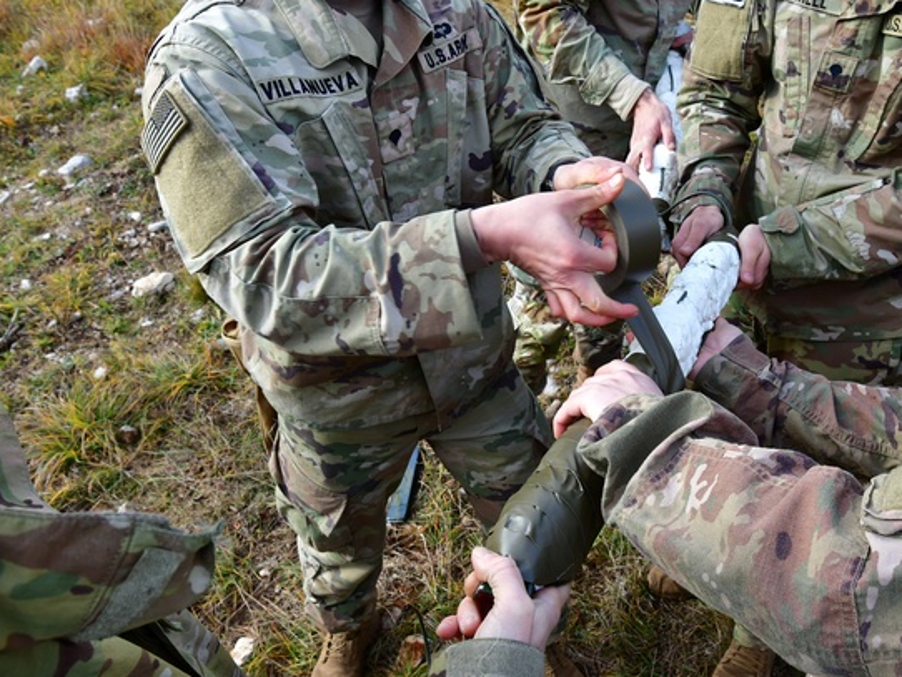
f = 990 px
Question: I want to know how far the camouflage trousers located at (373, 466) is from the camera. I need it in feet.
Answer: 5.7 ft.

